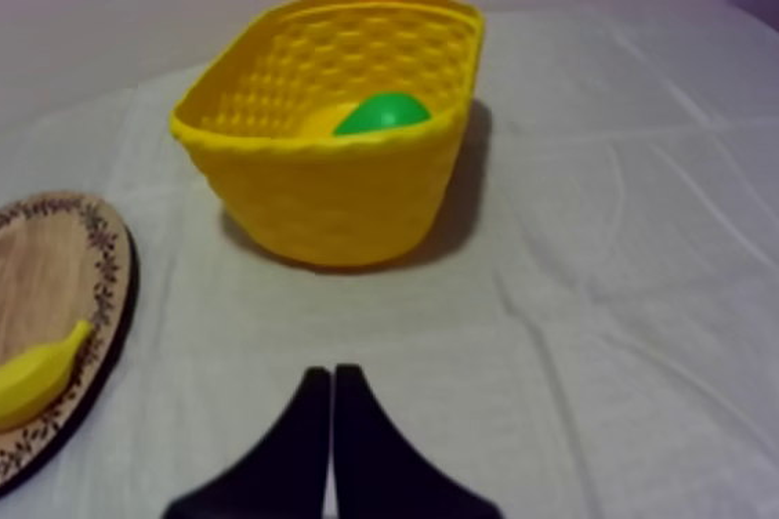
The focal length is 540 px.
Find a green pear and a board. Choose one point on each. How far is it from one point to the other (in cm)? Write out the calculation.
Green pear: at (381, 112), depth ≈ 35.8 cm
Board: at (25, 276), depth ≈ 37.8 cm
Difference in the image plane ≈ 30.8 cm
Depth difference = 37.8 − 35.8 = 2.0 cm
Distance = √(difference in the image plane² + depth difference²) = √(30.8² + 2.0²) = 30.9 cm
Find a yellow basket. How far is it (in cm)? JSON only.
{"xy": [329, 193], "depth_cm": 28.2}
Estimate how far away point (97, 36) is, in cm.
53.8
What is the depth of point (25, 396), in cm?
26.8
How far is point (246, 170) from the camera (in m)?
0.281
